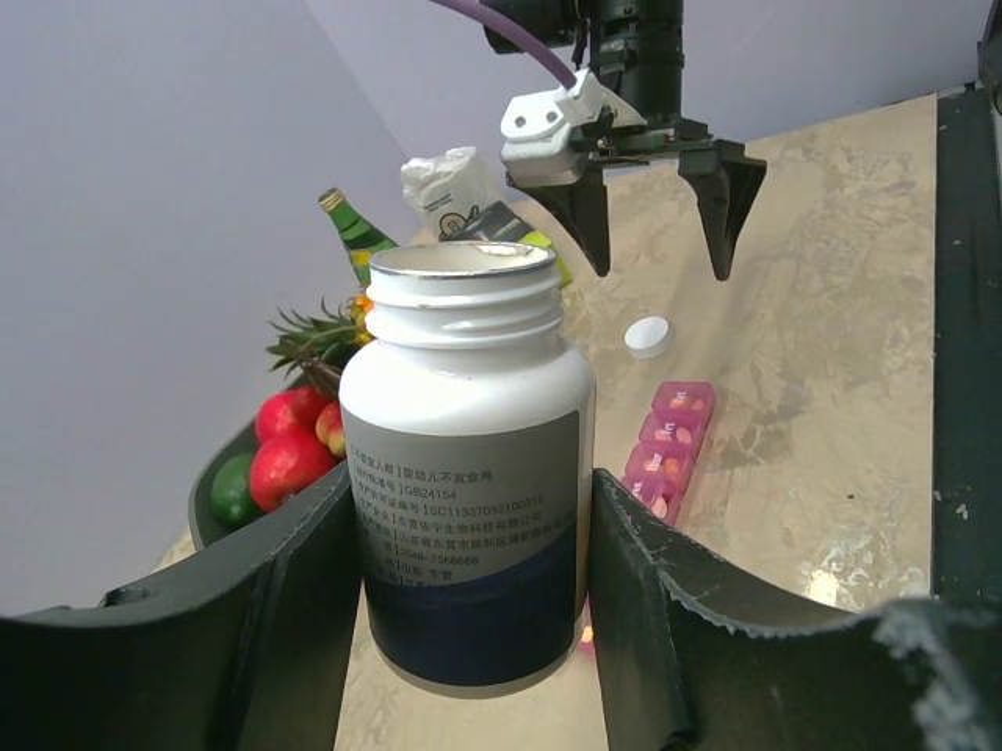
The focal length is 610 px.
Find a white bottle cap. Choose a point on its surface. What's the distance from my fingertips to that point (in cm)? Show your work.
Where the fingertips would meet: at (477, 481), depth ~ 14.8 cm
White bottle cap: at (648, 335), depth ~ 51.4 cm
Forward = object depth - fingertip depth = 51.4 - 14.8 = 36.6 cm
Right of the fingertips ~ 12.4 cm
Down from the fingertips ~ -6.2 cm
Total distance = sqrt(forward**2 + right**2 + down**2) = sqrt(36.6**2 + 12.4**2 + (-6.2)**2) = 39.1 cm
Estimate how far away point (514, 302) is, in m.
0.100
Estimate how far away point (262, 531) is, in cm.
9.8
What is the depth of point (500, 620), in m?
0.114
